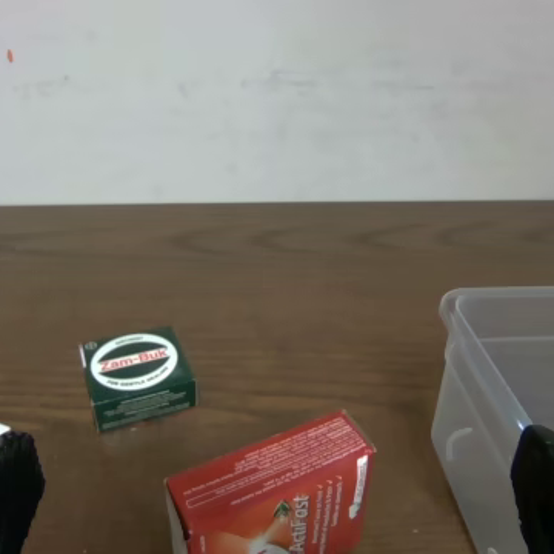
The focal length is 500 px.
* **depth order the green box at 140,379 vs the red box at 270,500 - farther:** the green box
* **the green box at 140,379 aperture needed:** 6 cm
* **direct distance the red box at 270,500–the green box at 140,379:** 15 cm
